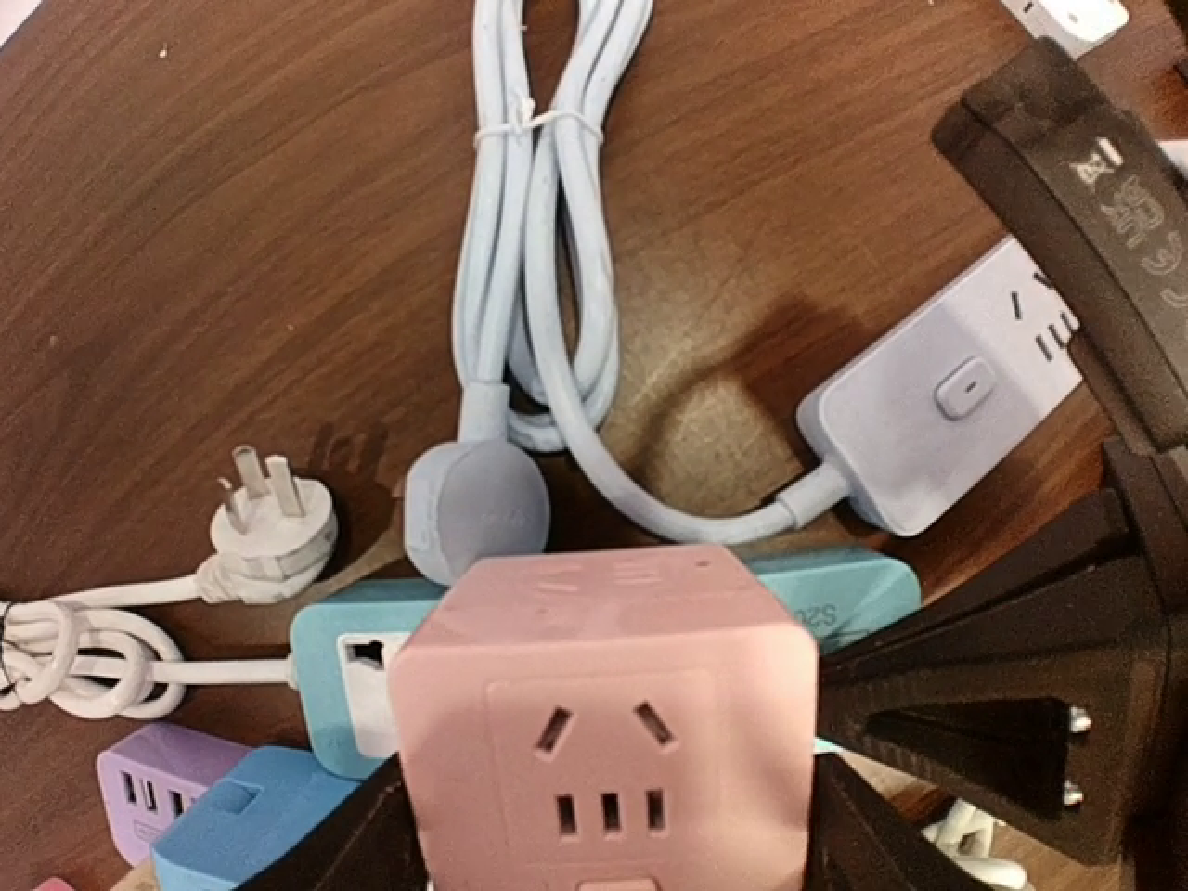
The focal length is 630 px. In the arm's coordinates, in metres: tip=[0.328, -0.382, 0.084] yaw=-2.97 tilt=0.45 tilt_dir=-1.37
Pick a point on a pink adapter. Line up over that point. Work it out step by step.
Pink adapter: pixel (604, 710)
Spot straight below the gripper: (617, 788)
Gap right in the image ≈ -0.002 m
Gap up in the image ≈ 0.021 m
Image right, in the arm's axes = (cos(yaw), sin(yaw)) = (cos(-2.97), sin(-2.97)) = (-0.985, -0.171)
Image up, in the arm's axes = (-sin(yaw), cos(yaw)) = (0.171, -0.985)
Move = gap right * image right + gap up * image up = -0.002 * (-0.985, -0.171) + 0.021 * (0.171, -0.985) = (0.006, -0.020) m
Goal = tip + move = (0.328, -0.382) + (0.006, -0.020) = (0.334, -0.402) m
Distance to move = sqrt(0.006^2 + (-0.020)^2) = 0.021 m
Lined up to begin with (within 0.02 m)? 0.021 >= 0.02, so no
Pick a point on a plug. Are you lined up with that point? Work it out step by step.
Plug: pixel (273, 528)
Spot straight below the gripper: (617, 788)
Gap right in the image ≈ -0.090 m
Gap up in the image ≈ 0.038 m
Image right, in the arm's axes = (cos(yaw), sin(yaw)) = (cos(-2.97), sin(-2.97)) = (-0.985, -0.171)
Image up, in the arm's axes = (-sin(yaw), cos(yaw)) = (0.171, -0.985)
Move = gap right * image right + gap up * image up = -0.090 * (-0.985, -0.171) + 0.038 * (0.171, -0.985) = (0.095, -0.022) m
Goal = tip + move = (0.328, -0.382) + (0.095, -0.022) = (0.423, -0.404) m
Distance to move = sqrt(0.095^2 + (-0.022)^2) = 0.098 m
Lined up (within 0.02 m)? 0.098 >= 0.02, so no
